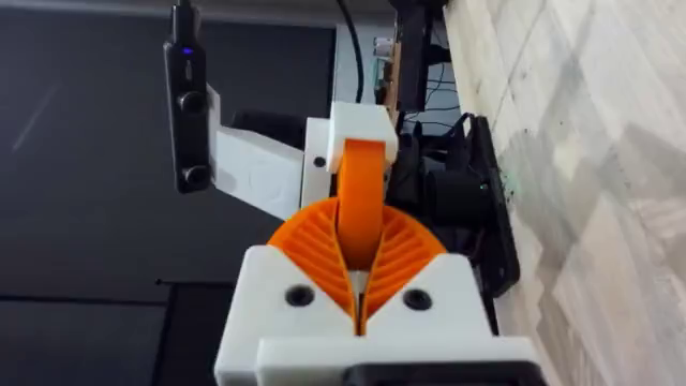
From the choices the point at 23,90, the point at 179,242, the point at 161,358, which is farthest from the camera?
the point at 23,90

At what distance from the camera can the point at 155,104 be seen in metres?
2.690

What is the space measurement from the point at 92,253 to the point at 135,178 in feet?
1.628

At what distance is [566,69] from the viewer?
0.973 feet

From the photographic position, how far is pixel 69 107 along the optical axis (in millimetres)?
2658

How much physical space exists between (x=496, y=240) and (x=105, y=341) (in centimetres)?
217.8

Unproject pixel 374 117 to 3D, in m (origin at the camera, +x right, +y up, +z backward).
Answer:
(0.015, 0.040, -0.225)

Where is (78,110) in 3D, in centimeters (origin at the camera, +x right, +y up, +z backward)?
(-181.8, 51.6, -264.6)

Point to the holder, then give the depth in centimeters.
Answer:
[364,122], 21.9 centimeters

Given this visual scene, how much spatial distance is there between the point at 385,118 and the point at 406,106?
0.738 m

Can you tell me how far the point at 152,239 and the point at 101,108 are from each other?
109.3cm

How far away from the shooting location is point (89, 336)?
1.952m

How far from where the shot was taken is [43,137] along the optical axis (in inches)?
100.07

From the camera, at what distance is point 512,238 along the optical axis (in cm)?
36.9

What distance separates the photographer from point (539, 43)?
339 millimetres

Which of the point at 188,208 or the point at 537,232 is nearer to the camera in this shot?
the point at 537,232

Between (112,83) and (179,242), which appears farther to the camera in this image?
(112,83)

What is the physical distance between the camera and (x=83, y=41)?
2942 millimetres
